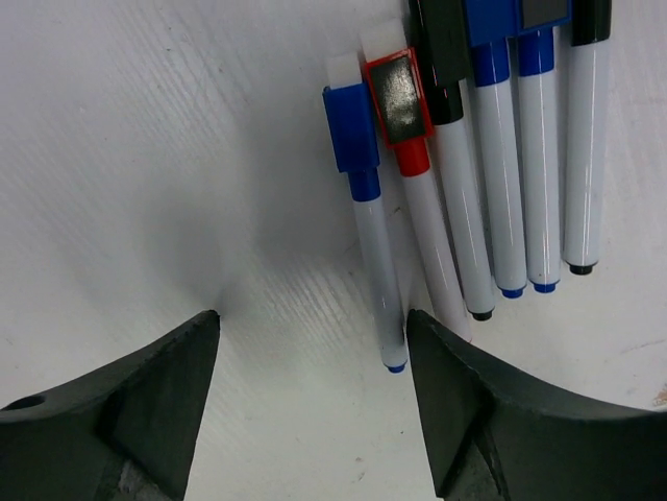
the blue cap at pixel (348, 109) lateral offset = right: 0.4 inches
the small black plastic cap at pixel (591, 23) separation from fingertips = 4.7 inches
